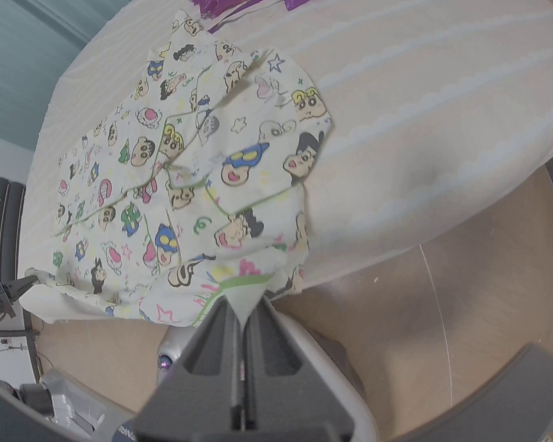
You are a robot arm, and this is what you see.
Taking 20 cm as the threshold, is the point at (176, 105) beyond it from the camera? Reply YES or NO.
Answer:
YES
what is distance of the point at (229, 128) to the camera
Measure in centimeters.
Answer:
23.4 cm
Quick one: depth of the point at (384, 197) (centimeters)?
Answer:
18.3 cm
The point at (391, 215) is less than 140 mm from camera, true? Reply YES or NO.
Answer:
NO
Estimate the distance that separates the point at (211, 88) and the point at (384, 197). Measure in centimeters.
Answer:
25.1 cm
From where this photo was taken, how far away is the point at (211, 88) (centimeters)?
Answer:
24.1 cm
